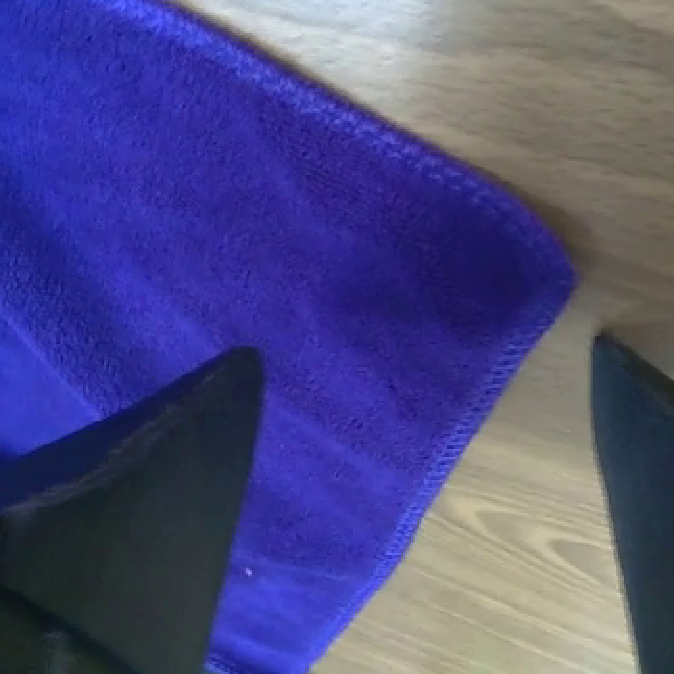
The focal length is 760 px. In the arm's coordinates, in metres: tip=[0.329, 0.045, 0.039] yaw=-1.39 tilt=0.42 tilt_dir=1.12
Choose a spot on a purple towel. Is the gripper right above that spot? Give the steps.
Purple towel: at (91, 194)
Spot straight below the gripper: (446, 321)
Offset right in the image: about -0.083 m
Offset up in the image: about 0.017 m
Image right, in the arm's axes = (cos(yaw), sin(yaw)) = (cos(-1.39), sin(-1.39)) = (0.180, -0.984)
Image up, in the arm's axes = (-sin(yaw), cos(yaw)) = (0.984, 0.180)
Move = offset right * image right + offset up * image up = -0.083 * (0.180, -0.984) + 0.017 * (0.984, 0.180) = (0.002, 0.085) m
Goal = tip + move = (0.329, 0.045) + (0.002, 0.085) = (0.331, 0.130) m
Distance to move = sqrt(0.002^2 + 0.085^2) = 0.085 m
Lined up (within 0.02 m)? 0.085 >= 0.02, so no
